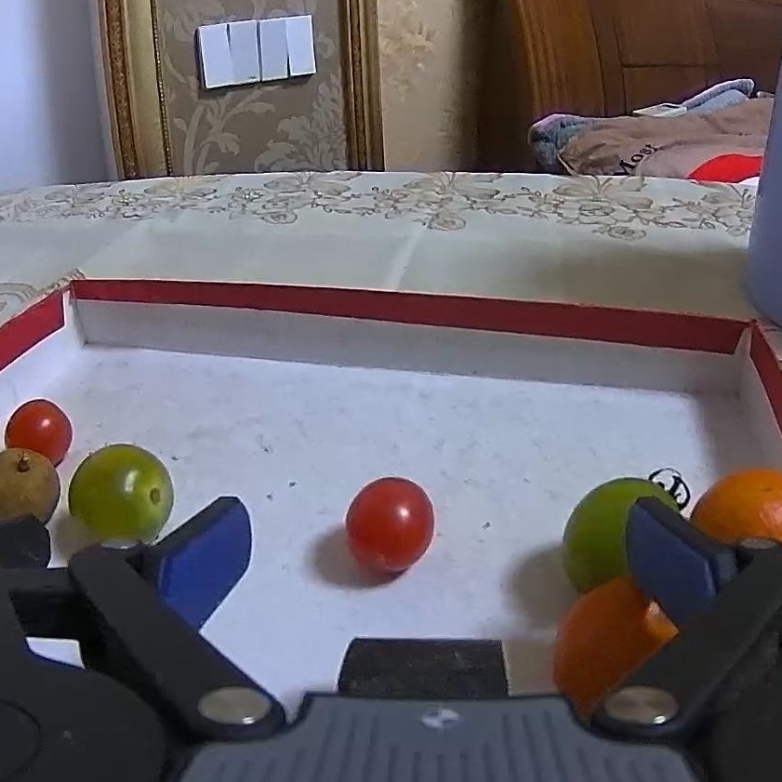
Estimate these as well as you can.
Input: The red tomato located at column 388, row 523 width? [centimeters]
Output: It's about 2.5 centimeters across.
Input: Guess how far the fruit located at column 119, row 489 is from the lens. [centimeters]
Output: The camera is 18.8 centimeters from the fruit located at column 119, row 489.
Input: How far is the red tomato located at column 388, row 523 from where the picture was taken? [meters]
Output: The depth is 0.186 meters.
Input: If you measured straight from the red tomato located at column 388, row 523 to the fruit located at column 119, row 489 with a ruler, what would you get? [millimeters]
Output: My estimate is 81 millimeters.
